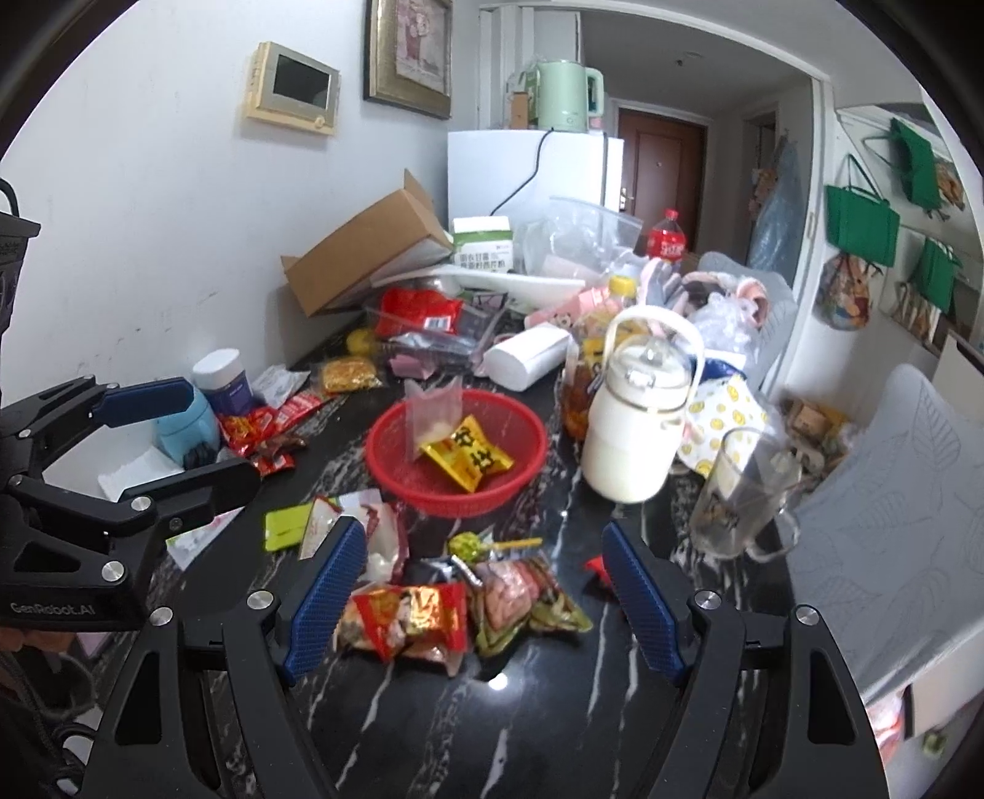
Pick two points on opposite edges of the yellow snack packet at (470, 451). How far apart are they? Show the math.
Real size ~ 5.7 cm
Edge pixels: (446, 474), (486, 438)
Apparent size = sqrt((486 - 446)**2 + (474 - 438)**2) = 54 px
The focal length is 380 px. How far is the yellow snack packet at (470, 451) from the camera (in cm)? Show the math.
Distance = focal length * real size / apparent size = 380 * 5.7 / 54 = 40.1 cm
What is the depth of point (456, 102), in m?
1.019
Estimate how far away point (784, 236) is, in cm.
134.3
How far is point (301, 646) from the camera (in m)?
0.065
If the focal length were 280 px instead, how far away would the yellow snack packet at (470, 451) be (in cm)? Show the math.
Distance = focal length * real size / apparent size = 280 * 5.7 / 54 = 29.6 cm
